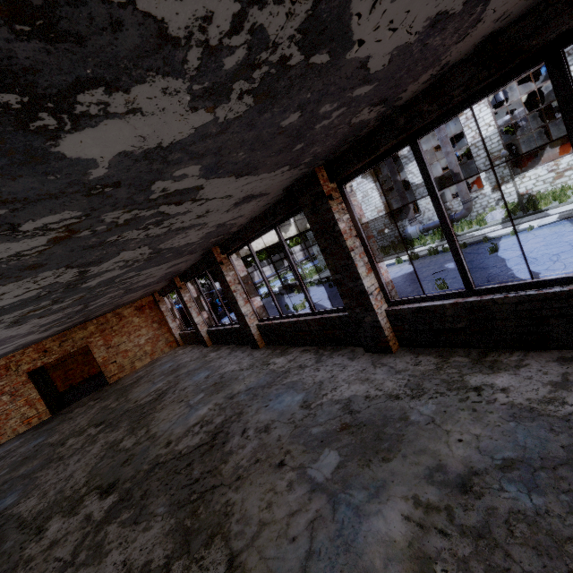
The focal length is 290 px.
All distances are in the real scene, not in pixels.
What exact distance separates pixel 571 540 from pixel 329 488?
1.73 metres

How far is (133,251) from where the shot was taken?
433cm

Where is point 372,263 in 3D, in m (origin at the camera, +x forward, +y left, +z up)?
(4.66, -1.39, 0.37)

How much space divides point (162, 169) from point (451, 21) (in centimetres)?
232

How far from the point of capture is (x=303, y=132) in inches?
109

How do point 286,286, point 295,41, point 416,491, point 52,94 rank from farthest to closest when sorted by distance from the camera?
point 286,286
point 416,491
point 295,41
point 52,94

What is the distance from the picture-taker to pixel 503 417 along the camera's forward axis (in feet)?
8.74

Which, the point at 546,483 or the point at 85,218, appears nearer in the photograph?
the point at 546,483

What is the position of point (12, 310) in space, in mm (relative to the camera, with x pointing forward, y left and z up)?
(4520, 4329, -374)

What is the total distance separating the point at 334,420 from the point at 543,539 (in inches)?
86.5

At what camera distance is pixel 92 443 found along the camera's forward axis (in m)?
6.93

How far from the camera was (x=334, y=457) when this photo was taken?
3105mm

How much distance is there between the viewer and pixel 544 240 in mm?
10172

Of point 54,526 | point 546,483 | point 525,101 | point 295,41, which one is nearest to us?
point 295,41

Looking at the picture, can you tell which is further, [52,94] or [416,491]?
[416,491]

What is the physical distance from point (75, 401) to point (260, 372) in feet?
40.3

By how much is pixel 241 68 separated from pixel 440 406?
3531 millimetres

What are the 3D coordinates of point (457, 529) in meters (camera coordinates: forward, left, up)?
(1.98, -1.19, -1.68)

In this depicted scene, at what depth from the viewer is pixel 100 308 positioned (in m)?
10.5

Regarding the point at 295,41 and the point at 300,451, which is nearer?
the point at 295,41

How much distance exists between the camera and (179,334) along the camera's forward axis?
15617 millimetres

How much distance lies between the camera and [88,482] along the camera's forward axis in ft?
16.8

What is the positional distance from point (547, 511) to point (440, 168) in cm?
3956
